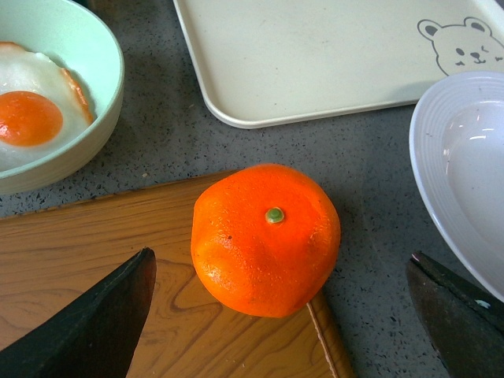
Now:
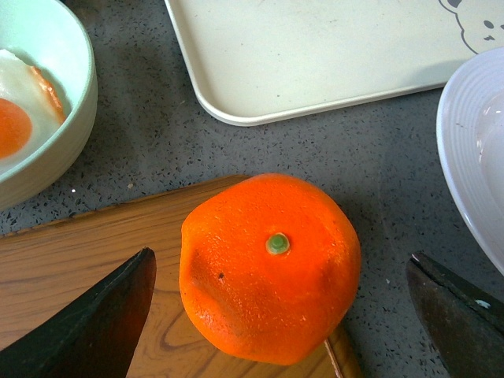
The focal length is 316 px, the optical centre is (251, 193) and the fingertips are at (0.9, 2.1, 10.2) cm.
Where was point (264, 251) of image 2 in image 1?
[264, 220]
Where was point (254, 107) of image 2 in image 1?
[254, 113]
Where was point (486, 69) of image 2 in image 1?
[453, 89]
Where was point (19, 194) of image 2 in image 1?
[48, 178]
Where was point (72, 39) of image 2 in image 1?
[104, 48]
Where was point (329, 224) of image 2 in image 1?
[315, 203]
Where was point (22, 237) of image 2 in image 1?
[52, 213]
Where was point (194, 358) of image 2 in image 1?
[199, 319]
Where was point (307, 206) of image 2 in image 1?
[298, 188]
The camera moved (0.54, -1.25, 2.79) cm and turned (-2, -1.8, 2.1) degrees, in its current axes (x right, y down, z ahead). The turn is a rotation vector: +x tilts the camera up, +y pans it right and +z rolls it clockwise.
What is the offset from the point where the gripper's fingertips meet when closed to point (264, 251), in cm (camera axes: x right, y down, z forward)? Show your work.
Same point in image 1: (264, 220)
Lens distortion: small
Corrected for the turn = (264, 220) rotated by (2, 1.8, -2.1) degrees = (275, 208)
Parallax in y = 208 − 251 = -43 px
Pixels from centre = 208 − 193 = 15 px
Depth = (focal length × move down − pixels from centre × move ahead) ÷ parallax = (316 × (-1.25) − 15 × 2.79) ÷ (-43) = (-395 − 41.85) ÷ (-43) = -436.85 ÷ (-43) = 10.2 cm
Right of the camera = (x − centre x) × depth ÷ focal length = (264 − 251) × 10.2 ÷ 316 = 0.4 cm
Down from the camera = (y − centre y) × depth ÷ focal length = (251 − 193) × 10.2 ÷ 316 = 1.9 cm
Offset = (right, down, depth) − fingertips = (0.4, 1.9, 10.2) − (0.9, 2.1, 10.2) = (-0.5, -0.2, 0.0) cm
Would the fingertips close on that exact spot? yes
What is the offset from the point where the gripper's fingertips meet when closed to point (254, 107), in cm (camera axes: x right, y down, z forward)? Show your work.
Same point in image 1: (254, 113)
Lens distortion: small
Corrected for the turn = (254, 113) rotated by (2, 1.8, -2.1) degrees = (261, 101)
Parallax in x = 261 − 254 = 7 px, too small to triangulate
Depth by eye ≈ 21.4 cm
Right of the camera = (x − centre x) × depth ÷ focal length = (254 − 251) × 21.4 ÷ 316 = 0.2 cm
Down from the camera = (y − centre y) × depth ÷ focal length = (107 − 193) × 21.4 ÷ 316 = -5.8 cm
Offset = (right, down, depth) − fingertips = (0.2, -5.8, 21.4) − (0.9, 2.1, 10.2) = (-0.7, -7.9, 11.2) cm
Would the fingertips close on that exact spot? no
